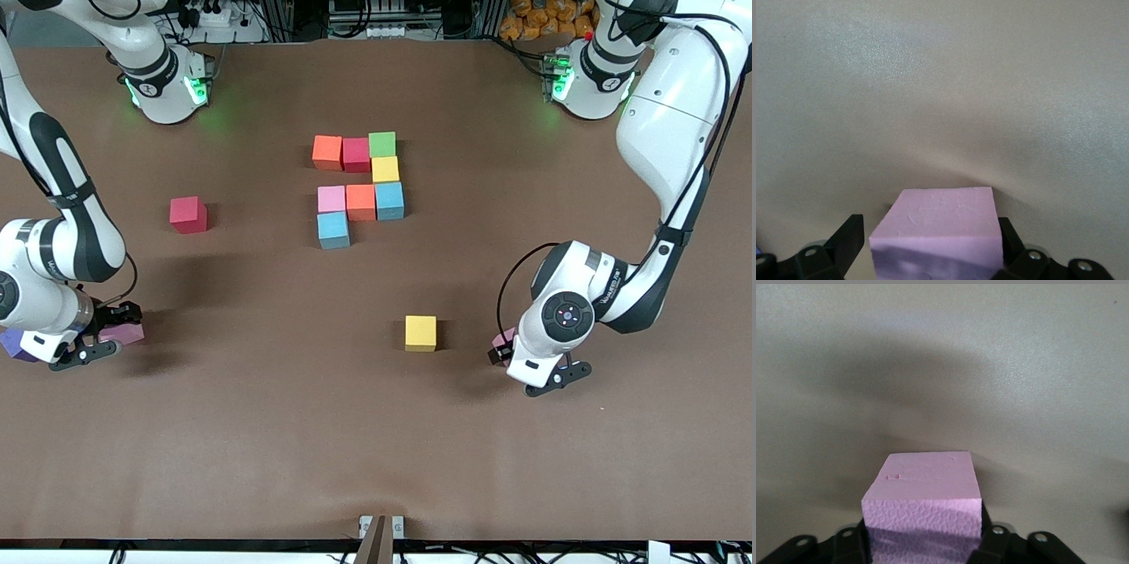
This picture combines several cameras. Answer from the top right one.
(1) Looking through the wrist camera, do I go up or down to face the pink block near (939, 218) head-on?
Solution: In my own camera frame, to point at the pink block near (939, 218) I have to go up.
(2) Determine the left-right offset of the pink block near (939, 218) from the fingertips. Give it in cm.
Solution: The side offset from the fingertips to the pink block near (939, 218) works out to 0.8 centimeters right.
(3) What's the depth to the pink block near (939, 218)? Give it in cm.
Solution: The camera is separated from the pink block near (939, 218) by 11.8 centimeters.
